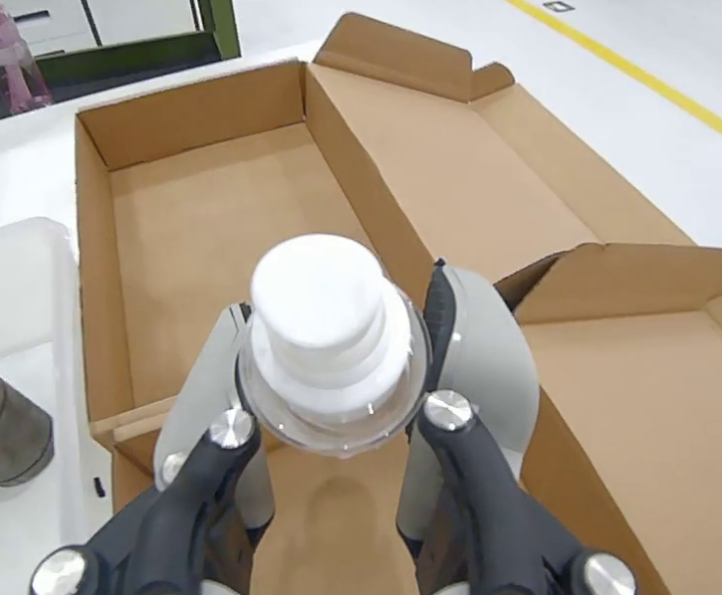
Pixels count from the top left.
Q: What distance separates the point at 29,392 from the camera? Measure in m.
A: 0.323
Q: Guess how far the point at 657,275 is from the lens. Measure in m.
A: 0.301
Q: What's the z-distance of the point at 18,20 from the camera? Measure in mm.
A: 1567
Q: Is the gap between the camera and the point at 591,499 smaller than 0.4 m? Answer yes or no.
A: yes
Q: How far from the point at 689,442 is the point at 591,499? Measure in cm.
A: 7.5
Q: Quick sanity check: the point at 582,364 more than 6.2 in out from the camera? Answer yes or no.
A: yes
